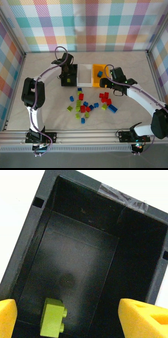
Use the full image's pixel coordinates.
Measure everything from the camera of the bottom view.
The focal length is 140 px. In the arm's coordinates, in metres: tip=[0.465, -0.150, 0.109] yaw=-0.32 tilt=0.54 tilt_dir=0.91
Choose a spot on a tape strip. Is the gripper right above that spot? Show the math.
Tape strip: pixel (124, 196)
Spot straight below the gripper: (54, 285)
Error right in the image ≈ 0.047 m
Error up in the image ≈ 0.081 m
Image right, in the arm's axes = (cos(yaw), sin(yaw)) = (cos(-0.32), sin(-0.32)) = (0.949, -0.315)
Image up, in the arm's axes = (-sin(yaw), cos(yaw)) = (0.315, 0.949)
Move = error right × image right + error up × image up = 0.047 × (0.949, -0.315) + 0.081 × (0.315, 0.949) = (0.070, 0.062) m
Goal = tip + move = (0.465, -0.150) + (0.070, 0.062) = (0.535, -0.088) m
Length of the move = √(0.070² + 0.062²) = 0.094 m
Lined up (within 0.02 m)? 0.094 ≥ 0.02, so no
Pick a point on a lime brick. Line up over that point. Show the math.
Lime brick: pixel (52, 317)
Spot straight below the gripper: (54, 285)
Error right in the image ≈ -0.006 m
Error up in the image ≈ -0.027 m
Image right, in the arm's axes = (cos(yaw), sin(yaw)) = (cos(-0.32), sin(-0.32)) = (0.949, -0.315)
Image up, in the arm's axes = (-sin(yaw), cos(yaw)) = (0.315, 0.949)
Move = error right × image right + error up × image up = -0.006 × (0.949, -0.315) + (-0.027) × (0.315, 0.949) = (-0.014, -0.024) m
Goal = tip + move = (0.465, -0.150) + (-0.014, -0.024) = (0.451, -0.174) m
Length of the move = √((-0.014)² + (-0.024)²) = 0.028 m
Already lined up (within 0.02 m)? 0.028 ≥ 0.02, so no
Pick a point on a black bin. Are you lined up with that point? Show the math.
Black bin: pixel (44, 201)
Spot straight below the gripper: (54, 285)
Error right in the image ≈ -0.016 m
Error up in the image ≈ 0.074 m
Image right, in the arm's axes = (cos(yaw), sin(yaw)) = (cos(-0.32), sin(-0.32)) = (0.949, -0.315)
Image up, in the arm's axes = (-sin(yaw), cos(yaw)) = (0.315, 0.949)
Move = error right × image right + error up × image up = -0.016 × (0.949, -0.315) + 0.074 × (0.315, 0.949) = (0.008, 0.075) m
Goal = tip + move = (0.465, -0.150) + (0.008, 0.075) = (0.473, -0.075) m
Length of the move = √(0.008² + 0.075²) = 0.075 m
Lined up (within 0.02 m)? 0.075 ≥ 0.02, so no
